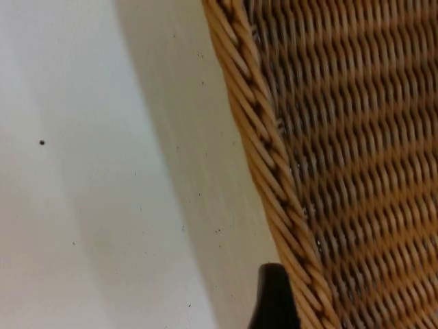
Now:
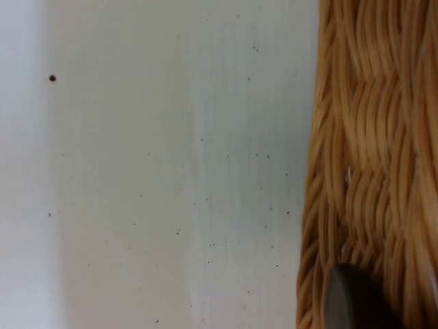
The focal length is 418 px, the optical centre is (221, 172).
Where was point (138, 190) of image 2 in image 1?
[137, 203]
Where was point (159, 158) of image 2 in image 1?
[146, 173]
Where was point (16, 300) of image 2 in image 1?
[69, 312]
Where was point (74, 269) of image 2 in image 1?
[106, 278]
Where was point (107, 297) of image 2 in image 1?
[140, 293]
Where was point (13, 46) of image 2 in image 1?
[6, 127]
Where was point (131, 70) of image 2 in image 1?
[99, 111]
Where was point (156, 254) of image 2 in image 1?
[170, 250]
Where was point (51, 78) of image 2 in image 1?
[41, 142]
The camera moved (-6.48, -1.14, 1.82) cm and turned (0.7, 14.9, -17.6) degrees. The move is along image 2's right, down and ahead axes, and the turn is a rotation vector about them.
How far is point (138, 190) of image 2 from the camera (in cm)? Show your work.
Same point in image 1: (137, 203)
Lens distortion: small
With the camera's turn undone = (137, 203) rotated by (-0.7, -14.9, 17.6) degrees = (9, 164)
Disparity in x = 9 - 138 = -129 px
Pixels from centre = 9 - 221 = -212 px
Depth = (focal length × move right - pixels from centre × move ahead) / disparity = (418 × (-6.48) - (-212) × 1.82) / (-129) = (-2708.64 - (-385.84)) / (-129) = -2322.8 / (-129) = 18.0 cm
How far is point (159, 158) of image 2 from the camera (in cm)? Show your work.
Same point in image 1: (146, 173)
Lens distortion: small
With the camera's turn undone = (146, 173) rotated by (-0.7, -14.9, 17.6) degrees = (30, 136)
Disparity in x = 30 - 159 = -129 px
Pixels from centre = 30 - 221 = -191 px
Depth = (focal length × move right - pixels from centre × move ahead) / disparity = (418 × (-6.48) - (-191) × 1.82) / (-129) = (-2708.64 - (-347.62)) / (-129) = -2361.02 / (-129) = 18.3 cm
